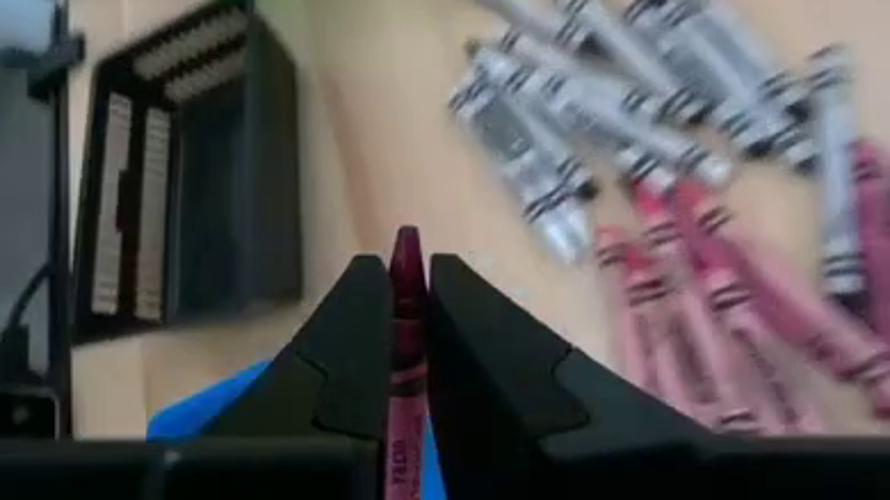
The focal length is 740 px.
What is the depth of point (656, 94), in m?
0.268
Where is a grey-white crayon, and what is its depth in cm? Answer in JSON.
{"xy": [583, 5], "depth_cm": 29.5}
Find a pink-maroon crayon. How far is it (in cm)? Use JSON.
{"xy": [811, 323], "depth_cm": 21.3}
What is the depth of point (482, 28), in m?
0.328
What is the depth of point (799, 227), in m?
0.231
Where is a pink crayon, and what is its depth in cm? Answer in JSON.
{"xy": [699, 341], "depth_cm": 22.7}
